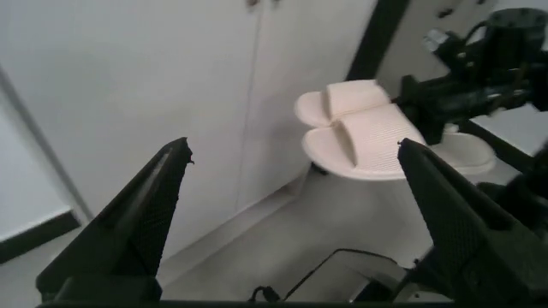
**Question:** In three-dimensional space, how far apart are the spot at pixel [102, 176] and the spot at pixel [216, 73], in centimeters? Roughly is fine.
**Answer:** 18 centimeters

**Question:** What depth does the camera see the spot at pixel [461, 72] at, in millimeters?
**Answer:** 315 millimeters

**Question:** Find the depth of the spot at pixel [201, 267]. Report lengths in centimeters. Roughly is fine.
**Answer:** 73 centimeters

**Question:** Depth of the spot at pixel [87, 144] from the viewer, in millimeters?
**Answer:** 281 millimeters

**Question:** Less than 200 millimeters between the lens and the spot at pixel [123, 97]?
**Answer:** Nope

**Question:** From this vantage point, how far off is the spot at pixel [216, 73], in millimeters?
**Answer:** 353 millimeters

